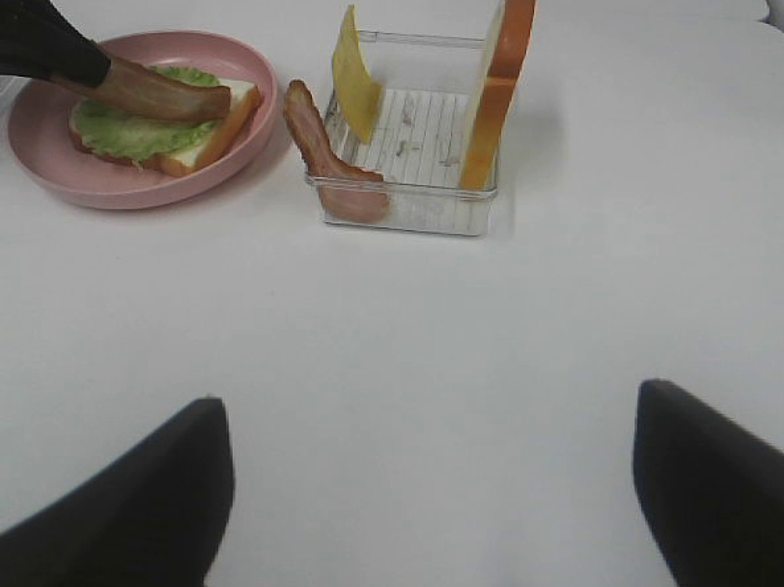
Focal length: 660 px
<question>Compute the x-y correction (end-effector frame, no approach) needed to point the gripper at the bread slice at (509, 32).</question>
<answer>Move 59 mm to the right and 59 mm up to align with the bread slice at (509, 32).</answer>
<question>How far away from the viewer does the bread slice at (509, 32) sit?</question>
<answer>Somewhere near 403 mm.</answer>
<question>Shift the hand to face the bacon strip at (136, 89): how much over and up or down?</question>
<answer>Move 197 mm to the left and 18 mm up to align with the bacon strip at (136, 89).</answer>
<question>How deep is the bacon strip at (136, 89) relative to the fingertips, in the gripper's pointing direction?</question>
<answer>The bacon strip at (136, 89) is 392 mm ahead.</answer>
